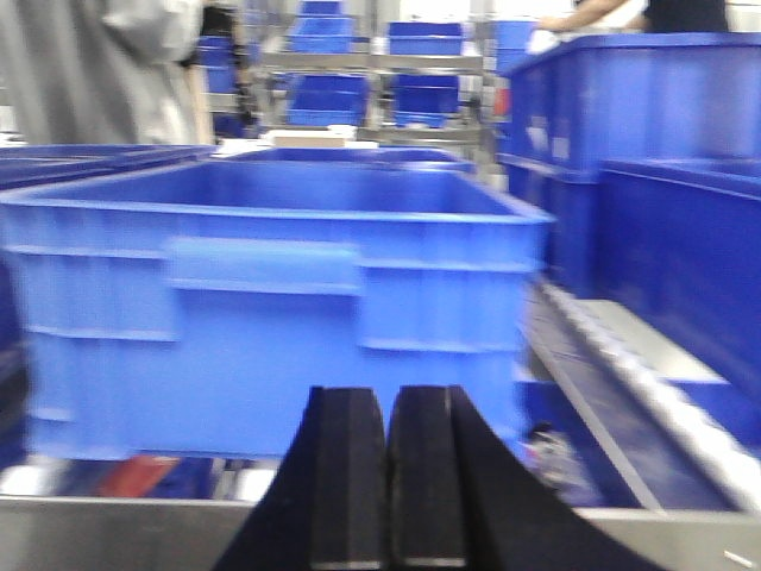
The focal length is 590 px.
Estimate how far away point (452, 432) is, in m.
0.098
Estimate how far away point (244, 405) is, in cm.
36.8
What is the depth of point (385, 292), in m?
0.344
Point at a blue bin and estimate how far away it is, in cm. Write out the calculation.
Position in the image: (194, 294)
Edge pixels: (24, 310), (523, 306)
Size in pixels = √((523 - 24)² + (310 - 306)²) = 499 px
Real size ≈ 29.8 cm
Depth = focal length · real size / size in pixels = 590 · 29.8 / 499 = 35.2 cm
